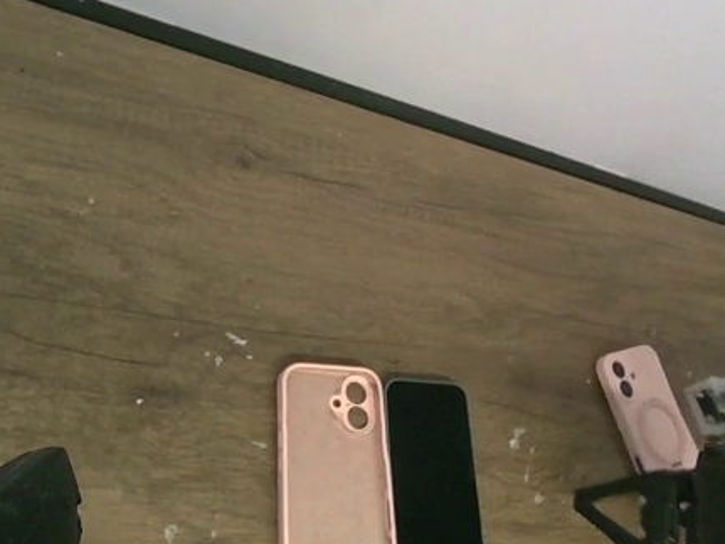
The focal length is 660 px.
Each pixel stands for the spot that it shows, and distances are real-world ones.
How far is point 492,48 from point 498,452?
0.350 m

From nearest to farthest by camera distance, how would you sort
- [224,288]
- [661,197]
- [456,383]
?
[224,288] < [456,383] < [661,197]

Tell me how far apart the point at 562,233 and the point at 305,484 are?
0.369 metres

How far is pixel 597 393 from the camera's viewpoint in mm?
582

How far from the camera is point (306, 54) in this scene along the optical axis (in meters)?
0.593

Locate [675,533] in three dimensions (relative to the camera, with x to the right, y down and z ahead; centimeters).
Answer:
(20.3, 16.9, 42.6)

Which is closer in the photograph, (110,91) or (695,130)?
(110,91)

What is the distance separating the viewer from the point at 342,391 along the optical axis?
46.6cm

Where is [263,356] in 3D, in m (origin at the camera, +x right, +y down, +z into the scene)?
(-0.067, 0.057, 0.454)

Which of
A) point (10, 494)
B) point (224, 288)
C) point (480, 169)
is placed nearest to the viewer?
point (10, 494)

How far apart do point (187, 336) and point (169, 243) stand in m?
0.067

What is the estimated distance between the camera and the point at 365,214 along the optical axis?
0.547 metres

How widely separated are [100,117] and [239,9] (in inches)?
6.16

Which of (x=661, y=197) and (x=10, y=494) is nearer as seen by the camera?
(x=10, y=494)

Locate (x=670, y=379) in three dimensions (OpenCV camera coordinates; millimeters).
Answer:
(299, 105, 635)

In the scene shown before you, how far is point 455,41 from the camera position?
57.9 cm

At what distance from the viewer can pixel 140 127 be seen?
483mm

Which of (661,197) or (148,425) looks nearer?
(148,425)

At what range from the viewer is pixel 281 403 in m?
0.439

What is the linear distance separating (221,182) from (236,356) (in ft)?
0.442

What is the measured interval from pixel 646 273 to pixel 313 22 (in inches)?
16.71

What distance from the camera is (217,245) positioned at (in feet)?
1.550

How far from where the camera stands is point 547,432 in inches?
21.21
